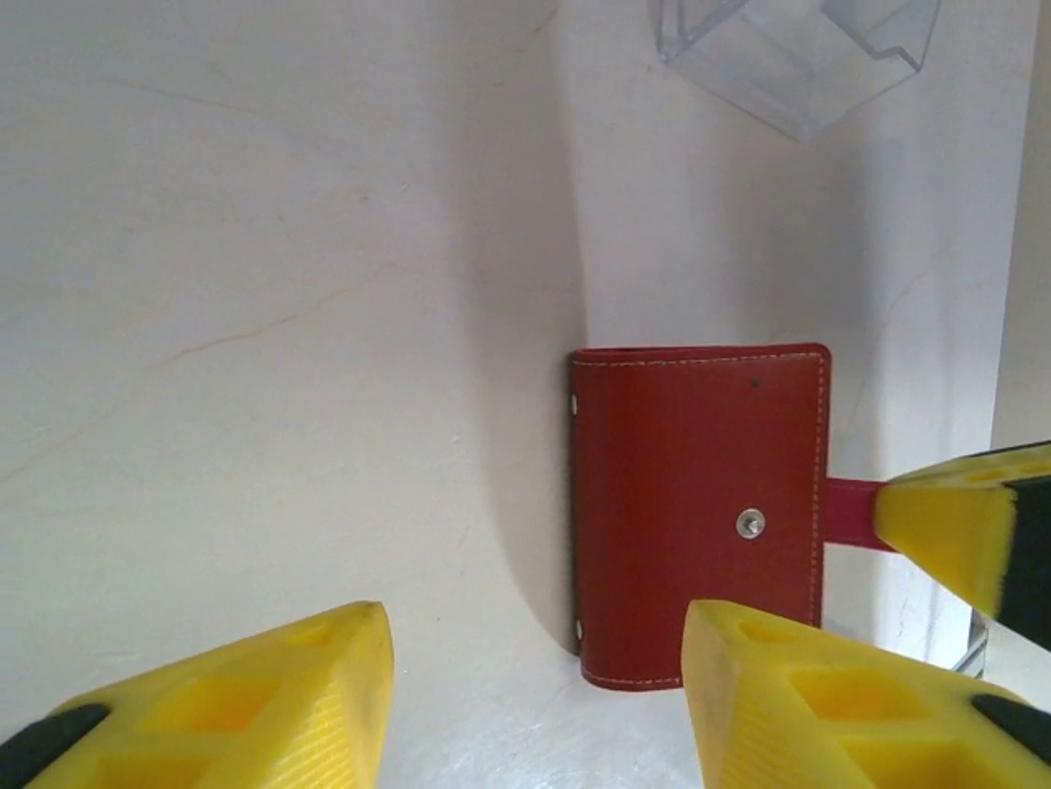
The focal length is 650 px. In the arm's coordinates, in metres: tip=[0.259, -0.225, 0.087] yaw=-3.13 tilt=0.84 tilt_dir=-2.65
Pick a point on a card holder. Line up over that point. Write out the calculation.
Card holder: pixel (698, 512)
Going straight down, the gripper lands at: (316, 530)
Error right in the image ≈ 0.101 m
Error up in the image ≈ -0.009 m (as if seen from straight overhead; perspective puts the point's pixel above the landing spot)
Image right, in the arm's axes = (cos(yaw), sin(yaw)) = (cos(-3.13), sin(-3.13)) = (-1.000, -0.012)
Image up, in the arm's axes = (-sin(yaw), cos(yaw)) = (0.012, -1.000)
Move = error right × image right + error up × image up = 0.101 × (-1.000, -0.012) + (-0.009) × (0.012, -1.000) = (-0.101, 0.008) m
New position = tip + move = (0.259, -0.225) + (-0.101, 0.008) = (0.158, -0.217) m
Length of the move = √((-0.101)² + 0.008²) = 0.101 m
Lined up before the move (within 0.02 m)? 0.101 ≥ 0.02, so no
